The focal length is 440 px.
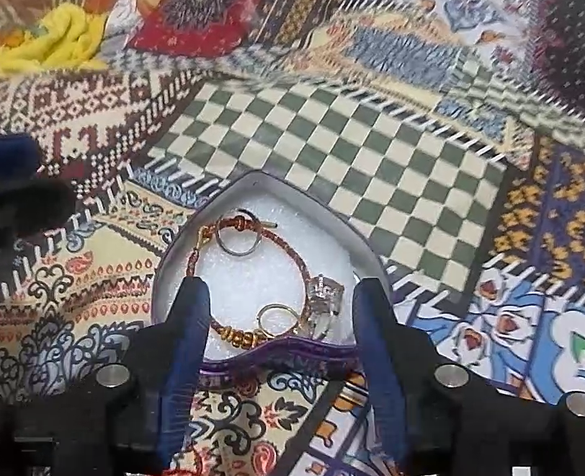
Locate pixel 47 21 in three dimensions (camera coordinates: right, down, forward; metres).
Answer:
(-0.367, -0.314, 0.533)

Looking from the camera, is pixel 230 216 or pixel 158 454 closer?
pixel 158 454

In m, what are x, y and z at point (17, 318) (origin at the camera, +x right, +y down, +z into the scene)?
(-0.146, 0.047, 0.204)

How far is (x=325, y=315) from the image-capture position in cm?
18.5

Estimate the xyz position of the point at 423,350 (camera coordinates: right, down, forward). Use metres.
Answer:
(0.028, 0.025, 0.092)

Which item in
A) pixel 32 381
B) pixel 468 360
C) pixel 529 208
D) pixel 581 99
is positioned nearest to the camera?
pixel 32 381

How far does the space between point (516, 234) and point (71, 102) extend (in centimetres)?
31.6

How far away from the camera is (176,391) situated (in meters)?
0.085

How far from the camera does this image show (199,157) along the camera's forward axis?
259mm

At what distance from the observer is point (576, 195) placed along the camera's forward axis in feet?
0.835

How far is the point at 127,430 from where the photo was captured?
7.1 centimetres

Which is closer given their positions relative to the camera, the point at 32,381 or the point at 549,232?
the point at 32,381

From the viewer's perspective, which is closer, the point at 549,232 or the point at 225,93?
the point at 549,232

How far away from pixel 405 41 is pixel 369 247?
0.283 meters

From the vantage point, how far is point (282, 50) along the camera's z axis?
462 mm

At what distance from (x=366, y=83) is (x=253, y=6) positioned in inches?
11.79

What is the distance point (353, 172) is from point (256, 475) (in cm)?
17.2

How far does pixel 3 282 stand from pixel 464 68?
0.397 m

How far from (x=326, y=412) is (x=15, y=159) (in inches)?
6.27

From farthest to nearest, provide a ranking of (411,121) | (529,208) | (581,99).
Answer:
(581,99)
(411,121)
(529,208)

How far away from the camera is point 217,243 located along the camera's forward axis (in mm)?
200

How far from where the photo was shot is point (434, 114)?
273 mm

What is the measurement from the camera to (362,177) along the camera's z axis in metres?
0.256
